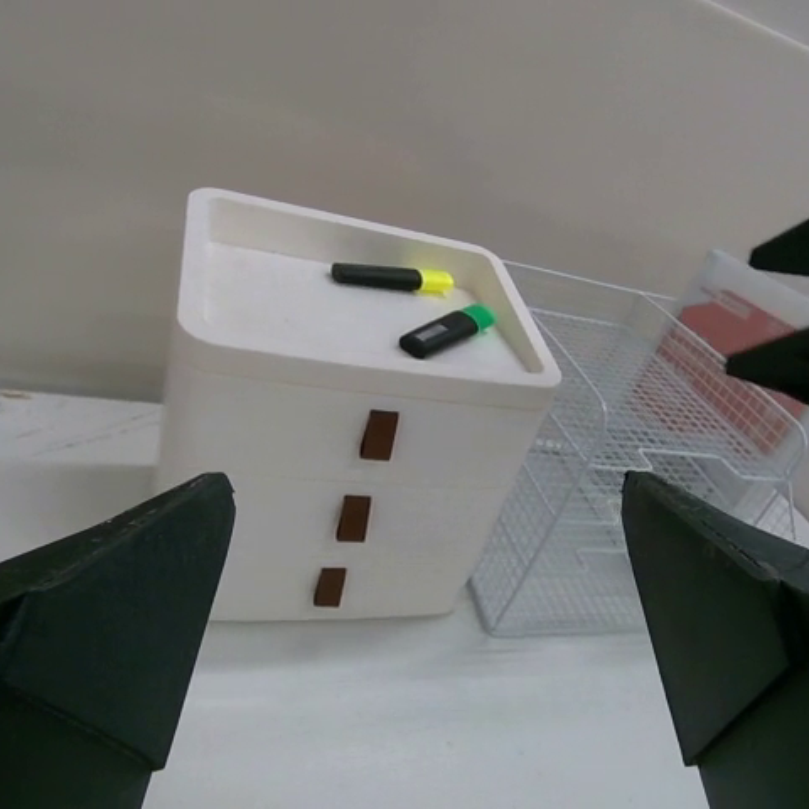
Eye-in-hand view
Where does the brown handle at column 378, row 442 sit laterally compared with the fingertips (inches)? For the brown handle at column 378, row 442: 1.6 inches left.
Give me the depth of the brown handle at column 378, row 442. Measure in inches. It's about 17.5 inches away.
